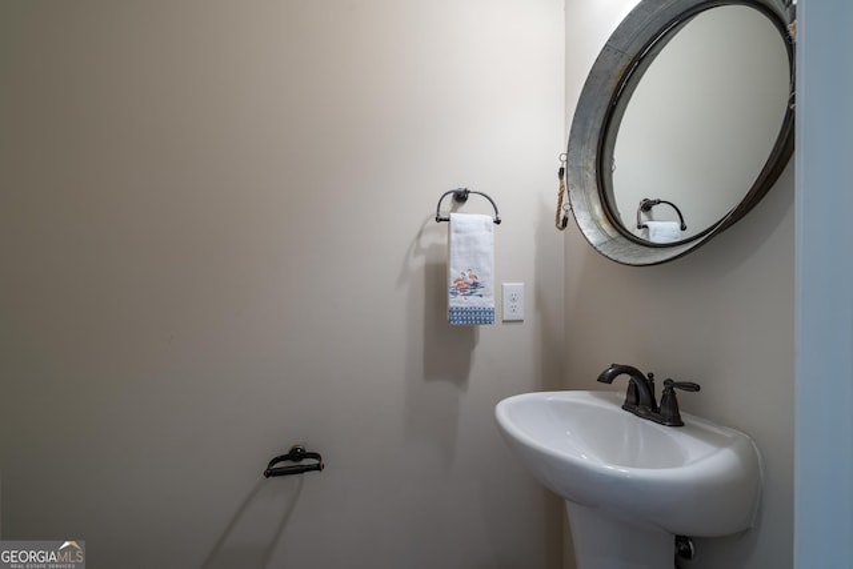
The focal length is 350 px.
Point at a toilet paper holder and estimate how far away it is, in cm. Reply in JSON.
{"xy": [293, 457], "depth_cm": 103.4}
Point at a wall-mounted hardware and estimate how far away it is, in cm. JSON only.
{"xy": [461, 199], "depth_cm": 116.2}
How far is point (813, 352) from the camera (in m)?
0.45
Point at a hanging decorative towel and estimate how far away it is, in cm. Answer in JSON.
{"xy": [471, 269], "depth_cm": 111.0}
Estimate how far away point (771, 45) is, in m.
0.74
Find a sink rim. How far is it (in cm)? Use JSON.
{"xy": [647, 487], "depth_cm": 63.9}
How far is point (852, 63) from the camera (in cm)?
42.2
